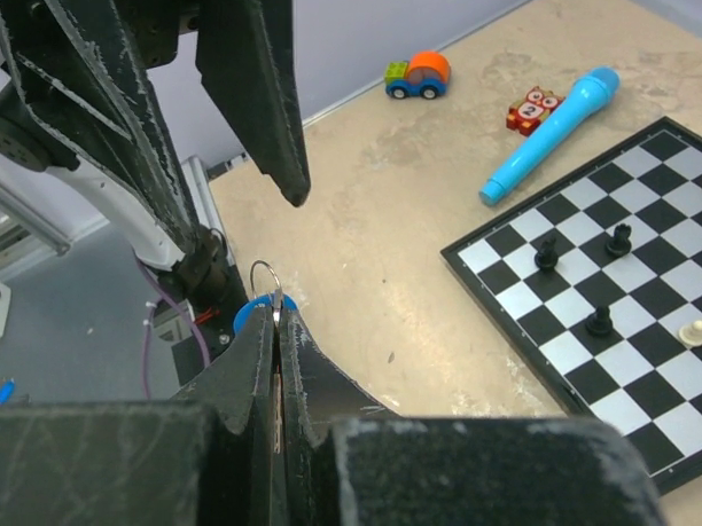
**Question:** the toy car seen at [416, 78] how wide
I need it in cm. Roughly is fine.
**Answer:** 6 cm

**Question:** The toy car seen at [416, 78], length end to end? I need it in cm. Roughly is fine.
**Answer:** 10 cm

**Question:** distance from camera to the owl block? I need it in cm. Roughly is fine.
**Answer:** 67 cm

